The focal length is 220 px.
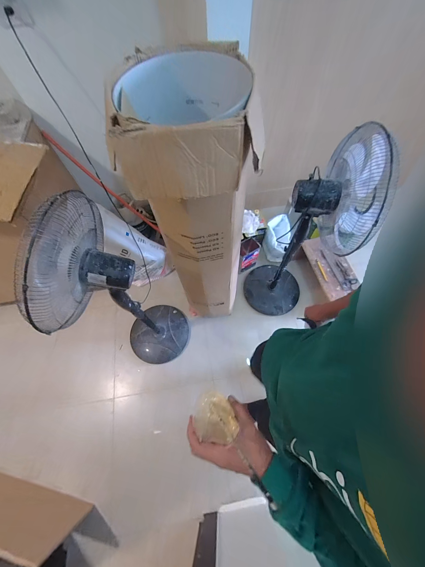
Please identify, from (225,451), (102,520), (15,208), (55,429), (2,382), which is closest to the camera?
(225,451)

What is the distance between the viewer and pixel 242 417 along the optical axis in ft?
1.22

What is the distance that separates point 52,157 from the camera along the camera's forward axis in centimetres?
130.5

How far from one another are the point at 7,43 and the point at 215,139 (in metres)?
1.28

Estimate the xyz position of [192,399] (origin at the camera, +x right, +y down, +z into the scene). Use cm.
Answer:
(-11.6, 68.4, 131.2)

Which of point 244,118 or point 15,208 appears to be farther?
point 15,208

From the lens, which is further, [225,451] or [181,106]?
[181,106]

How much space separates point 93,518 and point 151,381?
661mm

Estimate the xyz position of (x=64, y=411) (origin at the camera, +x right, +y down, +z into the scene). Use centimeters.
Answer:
(-88.0, 76.2, 131.9)

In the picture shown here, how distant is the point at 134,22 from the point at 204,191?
95.1 cm

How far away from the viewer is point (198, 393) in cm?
132.4

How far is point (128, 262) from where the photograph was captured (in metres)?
0.69

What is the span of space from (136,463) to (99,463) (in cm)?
20.1

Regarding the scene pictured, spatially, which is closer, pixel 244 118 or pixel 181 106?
pixel 244 118

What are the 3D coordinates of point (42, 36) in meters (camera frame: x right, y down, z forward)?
(-0.738, -1.070, 0.961)

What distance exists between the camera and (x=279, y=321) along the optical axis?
4.914 feet

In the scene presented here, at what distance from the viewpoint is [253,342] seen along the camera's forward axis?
1474 millimetres

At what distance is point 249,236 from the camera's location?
1.53 m

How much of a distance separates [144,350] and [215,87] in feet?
4.40

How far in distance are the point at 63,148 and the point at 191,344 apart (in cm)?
140.5

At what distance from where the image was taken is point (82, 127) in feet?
3.99

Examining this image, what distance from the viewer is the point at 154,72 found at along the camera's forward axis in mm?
584

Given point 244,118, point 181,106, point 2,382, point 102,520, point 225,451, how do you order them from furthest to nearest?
point 2,382
point 102,520
point 181,106
point 244,118
point 225,451
